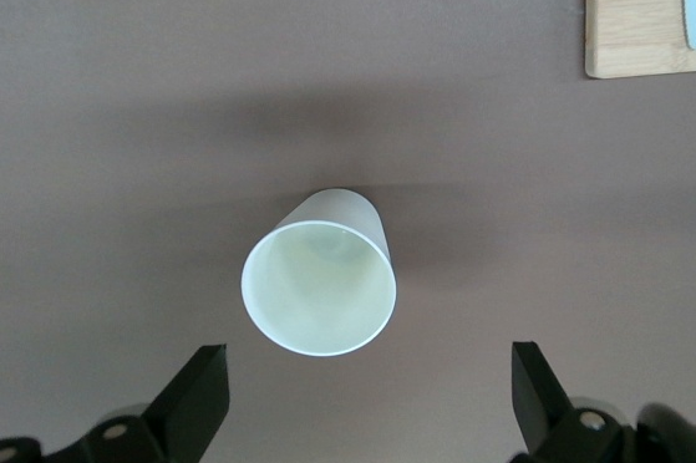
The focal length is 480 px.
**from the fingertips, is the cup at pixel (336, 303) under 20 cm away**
yes

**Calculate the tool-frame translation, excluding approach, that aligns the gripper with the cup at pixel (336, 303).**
left: 2.5 cm, down: 2.7 cm

